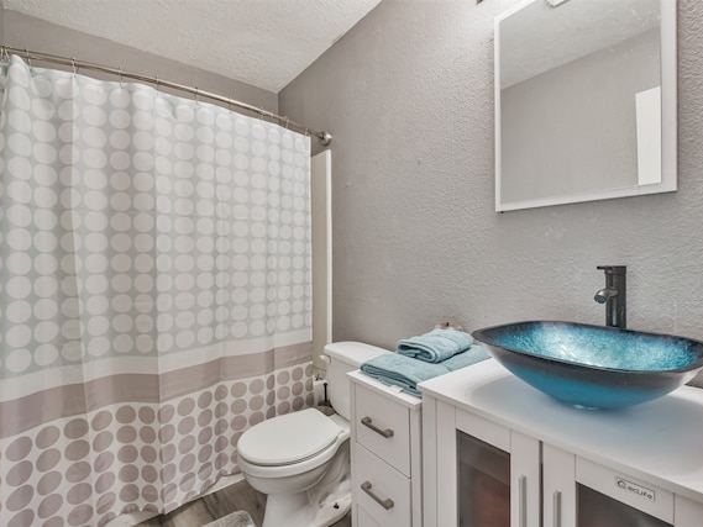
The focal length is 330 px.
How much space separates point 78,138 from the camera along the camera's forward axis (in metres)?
1.37

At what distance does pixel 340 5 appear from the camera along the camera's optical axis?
1676mm

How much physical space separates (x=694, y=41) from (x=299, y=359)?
1.97m

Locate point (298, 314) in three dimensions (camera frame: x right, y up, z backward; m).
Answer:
(-0.30, -0.29, -1.93)

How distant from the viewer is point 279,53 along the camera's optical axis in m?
2.07

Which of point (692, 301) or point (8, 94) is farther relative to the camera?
point (8, 94)

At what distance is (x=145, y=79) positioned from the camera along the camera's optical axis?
1.50m

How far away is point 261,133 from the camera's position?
5.79 ft

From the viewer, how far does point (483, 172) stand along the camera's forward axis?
49.0 inches

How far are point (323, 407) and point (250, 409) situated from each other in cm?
40

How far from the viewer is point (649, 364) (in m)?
0.79

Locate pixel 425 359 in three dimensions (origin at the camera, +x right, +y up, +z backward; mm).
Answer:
(240, -308, -1052)

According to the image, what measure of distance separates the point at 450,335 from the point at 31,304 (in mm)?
1535

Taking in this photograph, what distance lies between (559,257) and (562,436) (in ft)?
2.04

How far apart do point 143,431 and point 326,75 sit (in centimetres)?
210

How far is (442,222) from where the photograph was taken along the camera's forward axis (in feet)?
4.59

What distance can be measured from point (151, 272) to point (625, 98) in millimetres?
1801

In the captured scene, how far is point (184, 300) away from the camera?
5.10ft

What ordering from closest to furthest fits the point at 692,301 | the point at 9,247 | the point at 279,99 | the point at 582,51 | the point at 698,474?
the point at 698,474 → the point at 692,301 → the point at 582,51 → the point at 9,247 → the point at 279,99

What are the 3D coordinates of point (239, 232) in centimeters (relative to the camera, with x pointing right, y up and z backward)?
(-56, 16, -170)

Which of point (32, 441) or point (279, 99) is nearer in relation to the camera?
point (32, 441)

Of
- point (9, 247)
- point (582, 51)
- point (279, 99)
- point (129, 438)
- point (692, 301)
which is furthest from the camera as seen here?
point (279, 99)
